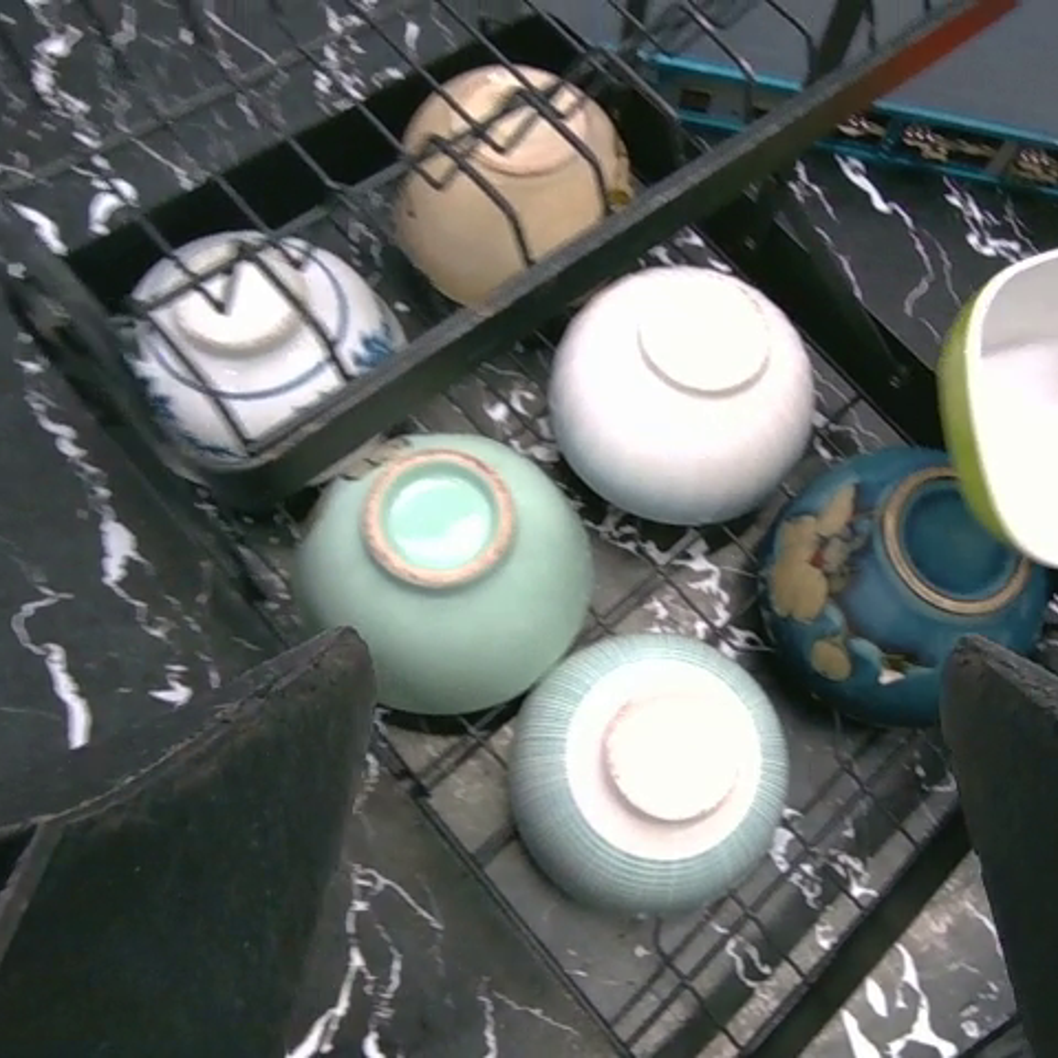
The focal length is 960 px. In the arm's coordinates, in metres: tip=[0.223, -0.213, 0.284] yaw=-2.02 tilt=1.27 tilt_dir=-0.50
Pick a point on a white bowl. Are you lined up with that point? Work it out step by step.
White bowl: at (684, 397)
Spot straight below the gripper: (556, 806)
Offset right in the image: about 0.040 m
Offset up in the image: about 0.154 m
Image right, in the arm's axes = (cos(yaw), sin(yaw)) = (cos(-2.02), sin(-2.02)) = (-0.434, -0.901)
Image up, in the arm's axes = (-sin(yaw), cos(yaw)) = (0.901, -0.434)
Move = offset right * image right + offset up * image up = 0.040 * (-0.434, -0.901) + 0.154 * (0.901, -0.434) = (0.121, -0.103) m
Target = tip + move = (0.223, -0.213) + (0.121, -0.103) = (0.344, -0.316) m
Distance to move = sqrt(0.121^2 + (-0.103)^2) = 0.159 m
Lined up (within 0.02 m)? 0.159 >= 0.02, so no
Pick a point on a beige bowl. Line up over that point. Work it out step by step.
Beige bowl: at (457, 236)
Spot straight below the gripper: (556, 806)
Offset right in the image: about -0.055 m
Offset up in the image: about 0.238 m
Image right, in the arm's axes = (cos(yaw), sin(yaw)) = (cos(-2.02), sin(-2.02)) = (-0.434, -0.901)
Image up, in the arm's axes = (-sin(yaw), cos(yaw)) = (0.901, -0.434)
Move = offset right * image right + offset up * image up = -0.055 * (-0.434, -0.901) + 0.238 * (0.901, -0.434) = (0.238, -0.054) m
Target = tip + move = (0.223, -0.213) + (0.238, -0.054) = (0.461, -0.267) m
Distance to move = sqrt(0.238^2 + (-0.054)^2) = 0.244 m
Lined up to begin with (within 0.02 m)? 0.244 >= 0.02, so no
